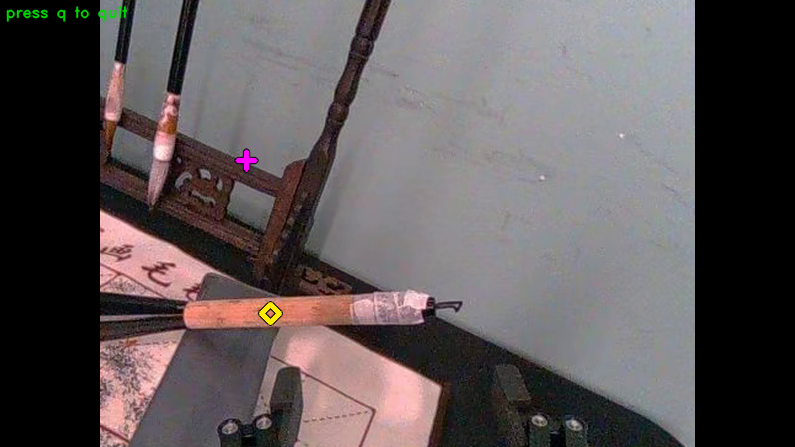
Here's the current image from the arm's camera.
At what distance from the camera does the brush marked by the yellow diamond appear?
21.5cm
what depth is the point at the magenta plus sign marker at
44.6cm
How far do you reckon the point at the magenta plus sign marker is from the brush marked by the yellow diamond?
26.5cm
